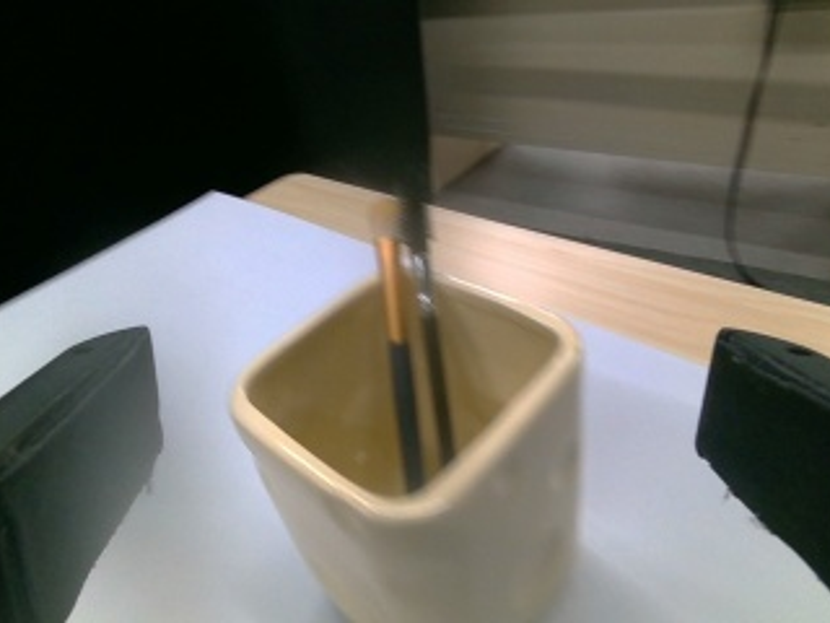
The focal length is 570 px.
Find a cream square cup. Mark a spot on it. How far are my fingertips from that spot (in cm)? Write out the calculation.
Where the fingertips would meet: pixel (419, 342), depth: about 11.2 cm
Cream square cup: pixel (455, 551), depth: about 13.2 cm
Ahead = object depth - fingertip depth = 13.2 - 11.2 = 2.0 cm
Right of the fingertips: about 1.0 cm
Down from the fingertips: about 5.0 cm
Distance = sqrt(ahead^2 + right^2 + down^2) = sqrt(2.0^2 + 1.0^2 + 5.0^2) = 5.5 cm
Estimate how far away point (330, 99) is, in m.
1.061
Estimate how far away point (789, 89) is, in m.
1.076
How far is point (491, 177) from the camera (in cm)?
190.9
